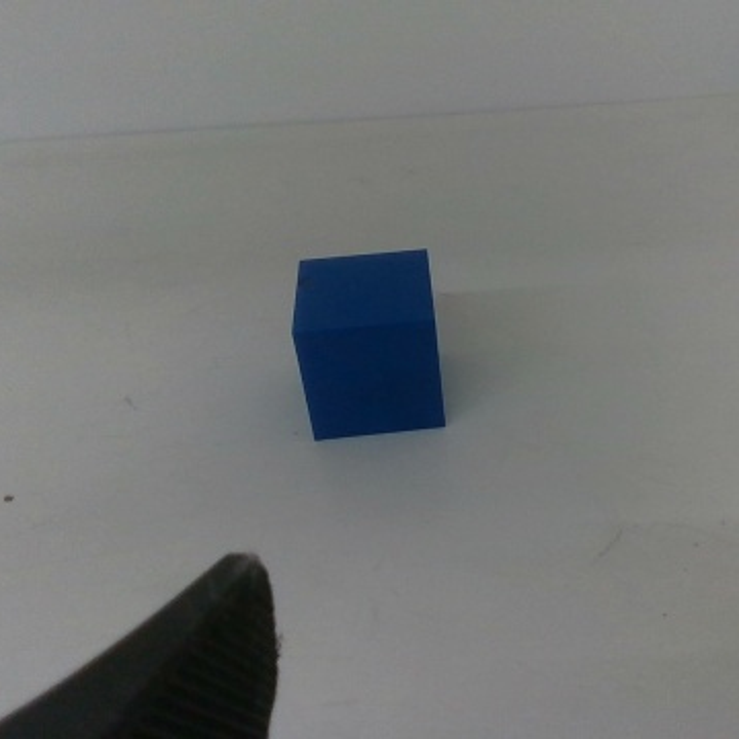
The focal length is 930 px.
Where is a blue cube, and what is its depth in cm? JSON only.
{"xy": [368, 343], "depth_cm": 32.9}
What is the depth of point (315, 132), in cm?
61.1
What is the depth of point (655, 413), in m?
0.36
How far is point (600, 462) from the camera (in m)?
0.34
